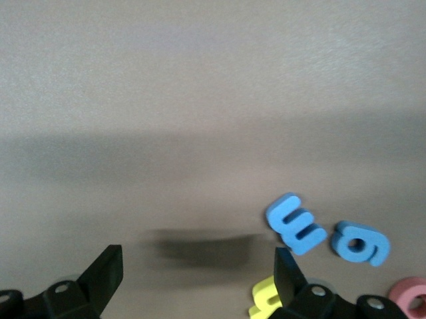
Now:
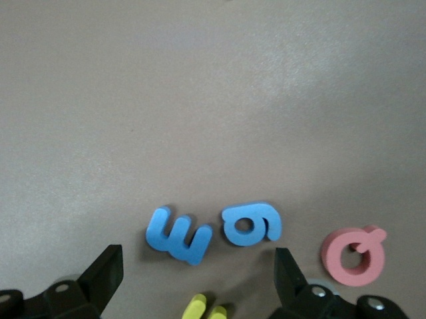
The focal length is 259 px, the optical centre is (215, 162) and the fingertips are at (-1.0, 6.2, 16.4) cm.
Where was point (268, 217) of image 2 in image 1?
[379, 246]
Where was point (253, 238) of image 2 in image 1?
[357, 257]
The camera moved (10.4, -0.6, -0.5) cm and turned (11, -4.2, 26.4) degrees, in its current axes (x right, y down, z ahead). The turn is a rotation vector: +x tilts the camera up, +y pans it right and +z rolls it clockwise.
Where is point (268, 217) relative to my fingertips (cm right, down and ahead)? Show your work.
In image 1: (379, 246)
Lens distortion: small
Without the rotation = (379, 246) rotated by (-11, 4.2, -26.4) degrees = (452, 211)
Parallax in x = 452 - 268 = 184 px
Pixels from centre = 452 - 215 = 237 px
Depth = (focal length · move right - pixels from centre · move ahead) / parallax = (259 · 10.4 - 237 · (-0.5)) / 184 = (2693.6 - (-118.5)) / 184 = 2812.1 / 184 = 15.3 cm
Right of the camera = (x - centre x) · depth / focal length = (268 - 215) · 15.3 / 259 = 3.1 cm
Down from the camera = (y - centre y) · depth / focal length = (217 - 162) · 15.3 / 259 = 3.2 cm
Offset = (right, down, depth) - fingertips = (3.1, 3.2, 15.3) - (-1.0, 6.2, 16.4) = (4.1, -3.0, -1.1) cm
Is that point where the fingertips would close? no
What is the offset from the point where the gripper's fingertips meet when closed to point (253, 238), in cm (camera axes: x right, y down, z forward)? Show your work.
In image 1: (357, 257)
Lens distortion: small
Without the rotation = (357, 257) rotated by (-11, 4.2, -26.4) degrees = (437, 233)
Parallax in x = 437 - 253 = 184 px
Pixels from centre = 437 - 215 = 222 px
Depth = (focal length · move right - pixels from centre · move ahead) / parallax = (259 · 10.4 - 222 · (-0.5)) / 184 = (2693.6 - (-111)) / 184 = 2804.6 / 184 = 15.2 cm
Right of the camera = (x - centre x) · depth / focal length = (253 - 215) · 15.2 / 259 = 2.2 cm
Down from the camera = (y - centre y) · depth / focal length = (238 - 162) · 15.2 / 259 = 4.5 cm
Offset = (right, down, depth) - fingertips = (2.2, 4.5, 15.2) - (-1.0, 6.2, 16.4) = (3.2, -1.7, -1.2) cm
Is that point where the fingertips would close? maybe
